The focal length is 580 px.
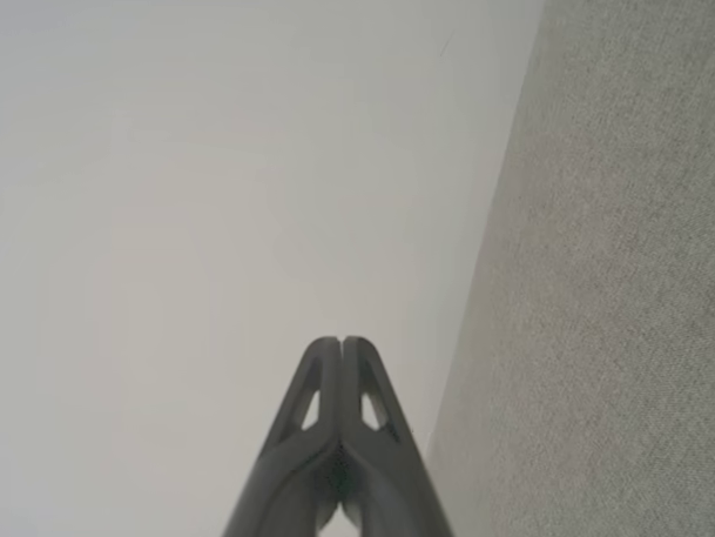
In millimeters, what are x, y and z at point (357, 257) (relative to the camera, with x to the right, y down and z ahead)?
(0, -10, 592)

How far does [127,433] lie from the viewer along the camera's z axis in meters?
0.645

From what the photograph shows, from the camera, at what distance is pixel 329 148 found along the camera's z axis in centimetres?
55.1

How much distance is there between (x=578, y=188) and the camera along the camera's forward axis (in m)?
0.266

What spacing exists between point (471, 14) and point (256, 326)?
36.7cm

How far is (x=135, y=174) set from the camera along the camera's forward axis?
52.2 centimetres

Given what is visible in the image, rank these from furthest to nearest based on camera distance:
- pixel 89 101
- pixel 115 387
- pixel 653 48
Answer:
pixel 115 387 > pixel 89 101 > pixel 653 48

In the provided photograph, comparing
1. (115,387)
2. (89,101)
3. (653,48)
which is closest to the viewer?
(653,48)

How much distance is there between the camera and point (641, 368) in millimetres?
212

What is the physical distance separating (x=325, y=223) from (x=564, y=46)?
0.315 metres

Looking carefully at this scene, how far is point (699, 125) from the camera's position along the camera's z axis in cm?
19.1

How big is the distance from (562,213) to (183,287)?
40.2 centimetres

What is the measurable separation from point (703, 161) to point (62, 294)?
1.820 ft

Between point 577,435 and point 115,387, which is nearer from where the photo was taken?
point 577,435

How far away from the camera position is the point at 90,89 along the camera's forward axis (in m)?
0.489

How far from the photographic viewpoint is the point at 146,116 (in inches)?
19.93

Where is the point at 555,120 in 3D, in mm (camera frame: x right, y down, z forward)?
(101, -75, 297)

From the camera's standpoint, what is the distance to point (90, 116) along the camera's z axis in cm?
49.7

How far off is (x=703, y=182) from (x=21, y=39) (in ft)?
1.653

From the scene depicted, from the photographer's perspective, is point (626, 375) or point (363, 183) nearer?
point (626, 375)

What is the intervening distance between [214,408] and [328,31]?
410 millimetres

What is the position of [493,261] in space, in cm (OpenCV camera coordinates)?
(8.7, -0.4, 37.6)

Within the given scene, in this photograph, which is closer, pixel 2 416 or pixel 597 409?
pixel 597 409
